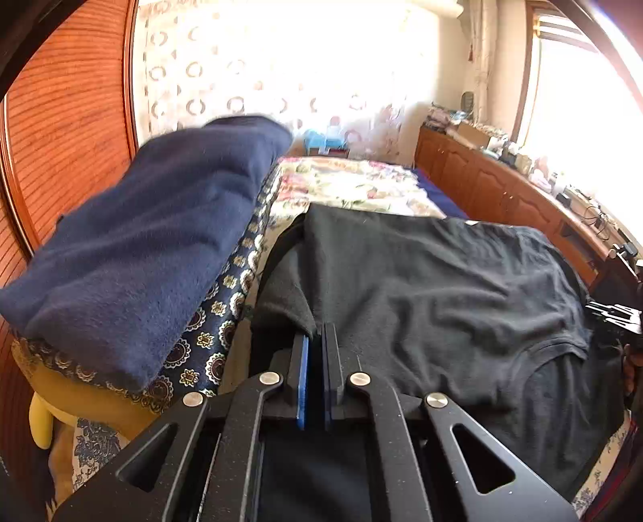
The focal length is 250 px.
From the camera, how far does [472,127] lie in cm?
128.8

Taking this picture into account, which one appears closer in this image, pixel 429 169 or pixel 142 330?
pixel 142 330

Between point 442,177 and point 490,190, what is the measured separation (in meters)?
0.494

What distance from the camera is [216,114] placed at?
146.2 cm

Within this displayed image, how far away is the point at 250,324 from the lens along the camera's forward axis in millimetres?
143

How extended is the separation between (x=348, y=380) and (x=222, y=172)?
0.143 m

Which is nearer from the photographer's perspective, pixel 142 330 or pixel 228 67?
pixel 142 330

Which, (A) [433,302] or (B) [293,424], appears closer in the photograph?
(B) [293,424]

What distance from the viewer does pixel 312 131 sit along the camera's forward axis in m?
1.688

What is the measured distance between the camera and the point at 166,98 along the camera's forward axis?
126.3cm

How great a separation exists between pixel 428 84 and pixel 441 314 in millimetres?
2239

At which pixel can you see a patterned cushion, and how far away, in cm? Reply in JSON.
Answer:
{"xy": [225, 321], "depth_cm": 12.2}

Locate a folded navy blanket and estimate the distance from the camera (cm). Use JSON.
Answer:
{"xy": [145, 241], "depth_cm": 10.1}

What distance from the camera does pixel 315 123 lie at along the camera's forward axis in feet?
5.436

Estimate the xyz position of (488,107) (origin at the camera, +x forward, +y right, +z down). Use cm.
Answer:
(131.7, 140.3, -132.0)

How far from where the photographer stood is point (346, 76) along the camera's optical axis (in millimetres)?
1427

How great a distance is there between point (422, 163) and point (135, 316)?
7.374 ft

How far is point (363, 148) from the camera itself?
1828 millimetres

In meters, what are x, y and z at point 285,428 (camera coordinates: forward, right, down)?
(0.062, -0.009, 0.046)
